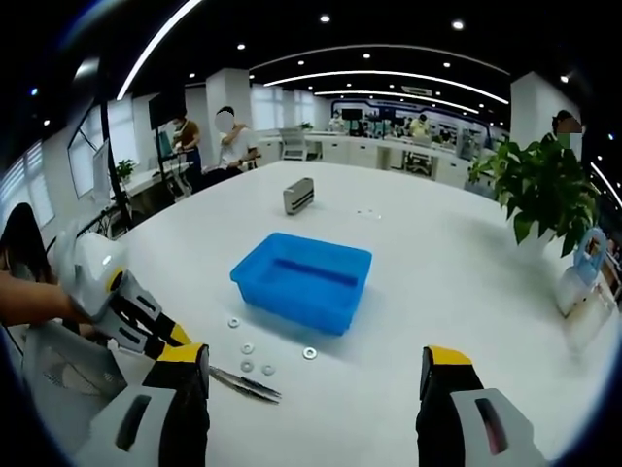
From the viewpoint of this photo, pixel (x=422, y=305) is 26.7 cm away.
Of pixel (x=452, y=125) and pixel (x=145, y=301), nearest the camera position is pixel (x=145, y=301).
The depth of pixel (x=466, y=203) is 61.7 cm.
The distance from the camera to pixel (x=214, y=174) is 211.0 cm.
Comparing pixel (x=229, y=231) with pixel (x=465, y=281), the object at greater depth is pixel (x=229, y=231).
